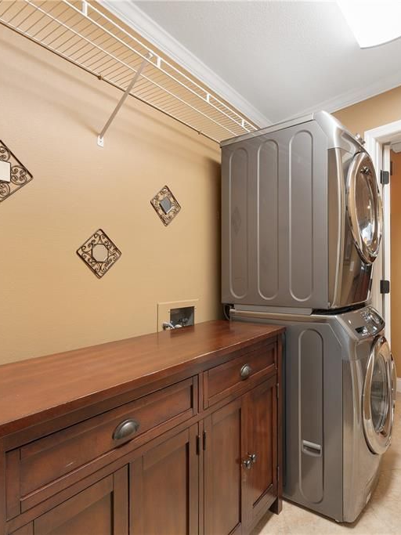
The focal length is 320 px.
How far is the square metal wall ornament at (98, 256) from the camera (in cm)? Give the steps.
Endpoints: (85, 239), (111, 267)
Physical size: about 16.5 cm
Size in pixels = sqrt((111 - 85)^2 + (267 - 239)^2) = 38 px
Depth = focal length * physical size / size in pixels = 320 * 16.5 / 38 = 138.9 cm
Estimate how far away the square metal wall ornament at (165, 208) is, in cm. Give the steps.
Endpoints: (157, 192), (174, 219)
Physical size: about 17.0 cm
Size in pixels = sqrt((174 - 157)^2 + (219 - 192)^2) = 32 px
Depth = focal length * physical size / size in pixels = 320 * 17.0 / 32 = 170.0 cm
